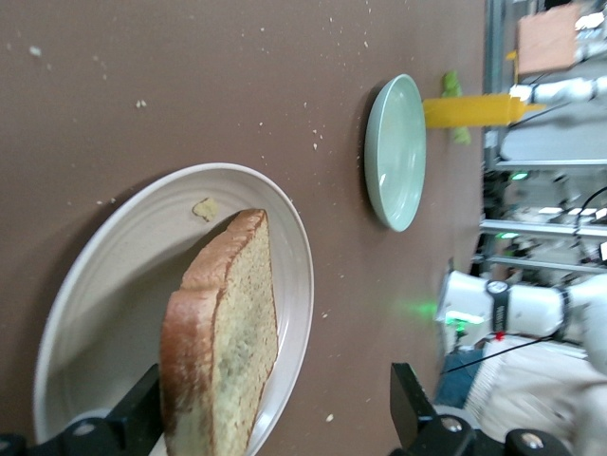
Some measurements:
fingertips—the slice at (223, 342) distance? 3.3 centimeters
Is it a move to the right to line the TCP up with the plate at (115, 275)? nope
Along the line the hand is pointing, how far ahead of the fingertips does the plate at (115, 275) lie? 1.5 centimeters
